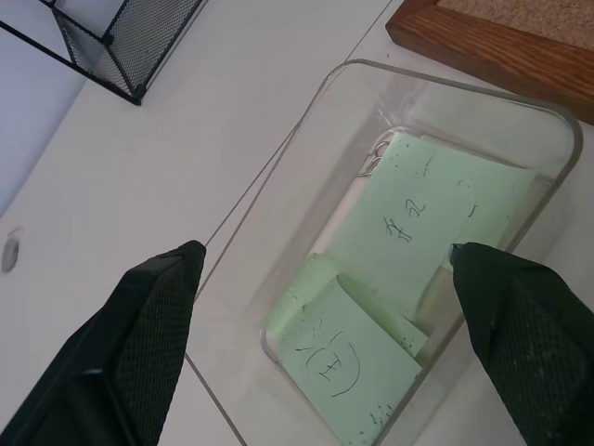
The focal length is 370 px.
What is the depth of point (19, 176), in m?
0.568
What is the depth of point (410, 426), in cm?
15.2
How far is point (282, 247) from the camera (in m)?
0.226
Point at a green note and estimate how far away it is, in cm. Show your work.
Location: (351, 371)
Edge pixels: (297, 318), (390, 414)
Size in pixels = √((390 − 297)² + (414 − 318)²) = 134 px
Physical size ≈ 6.4 cm
Depth = focal length × physical size / size in pixels = 370 × 6.4 / 134 = 17.7 cm
